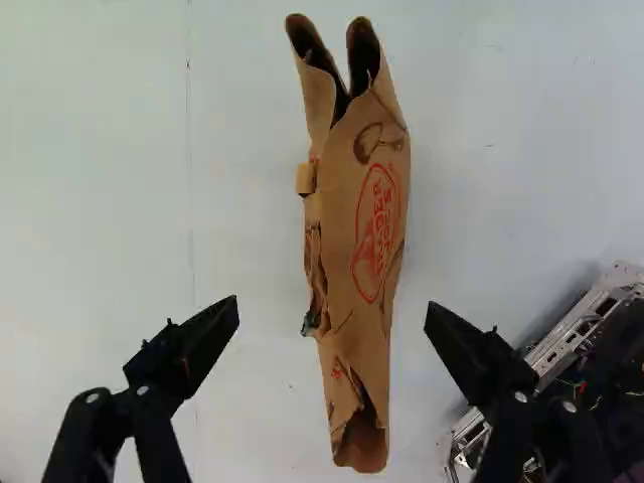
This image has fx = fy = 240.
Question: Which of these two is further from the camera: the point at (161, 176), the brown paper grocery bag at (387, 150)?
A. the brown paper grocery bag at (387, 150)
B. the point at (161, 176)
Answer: B

